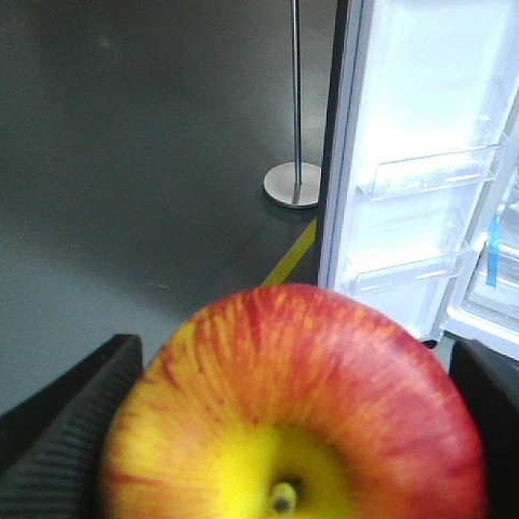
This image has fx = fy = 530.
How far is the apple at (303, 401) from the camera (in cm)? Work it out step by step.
Real size ~ 5.8 cm
Edges: (124, 401), (462, 401)
Size in pixels = 462 - 124 = 338 px
Depth = focal length * real size / size in pixels = 530 * 5.8 / 338 = 9.1 cm
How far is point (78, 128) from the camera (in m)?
2.326
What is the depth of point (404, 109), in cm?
92.0
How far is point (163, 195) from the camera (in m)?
2.015
